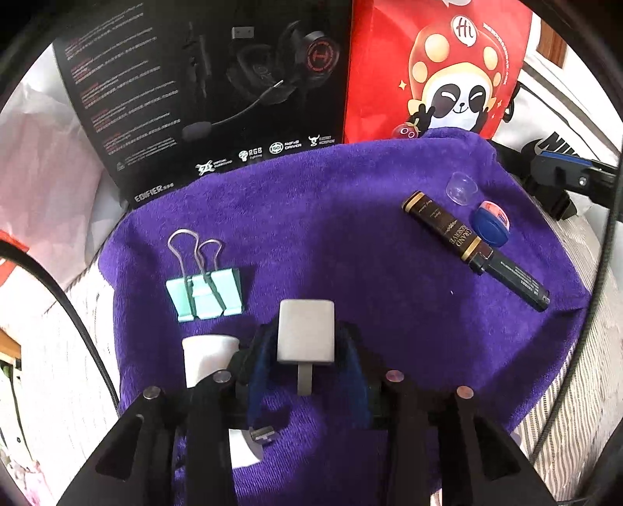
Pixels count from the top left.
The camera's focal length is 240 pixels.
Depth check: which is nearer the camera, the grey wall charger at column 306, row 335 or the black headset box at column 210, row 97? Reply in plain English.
Out of the grey wall charger at column 306, row 335 and the black headset box at column 210, row 97, closest to the camera is the grey wall charger.

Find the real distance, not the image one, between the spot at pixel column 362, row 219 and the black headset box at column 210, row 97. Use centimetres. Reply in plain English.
Measured point to point, the spot at pixel column 362, row 219 and the black headset box at column 210, row 97 are 14.2cm apart.

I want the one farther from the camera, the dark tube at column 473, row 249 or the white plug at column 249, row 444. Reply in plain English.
Comparing the white plug at column 249, row 444 and the dark tube at column 473, row 249, the more distant object is the dark tube.

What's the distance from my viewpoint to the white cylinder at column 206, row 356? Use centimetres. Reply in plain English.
The white cylinder at column 206, row 356 has a depth from the camera of 9.7cm.

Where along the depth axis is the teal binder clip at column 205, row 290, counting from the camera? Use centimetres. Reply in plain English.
Along the camera's viewing axis, the teal binder clip at column 205, row 290 is 12.3cm out.

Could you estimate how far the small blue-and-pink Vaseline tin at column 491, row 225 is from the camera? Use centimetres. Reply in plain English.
Looking through the camera, the small blue-and-pink Vaseline tin at column 491, row 225 is about 14.5cm away.

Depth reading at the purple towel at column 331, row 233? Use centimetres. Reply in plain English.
The camera is separated from the purple towel at column 331, row 233 by 15.8cm.

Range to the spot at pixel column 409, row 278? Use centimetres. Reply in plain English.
From the viewpoint of this photo, the spot at pixel column 409, row 278 is 14.3cm away.

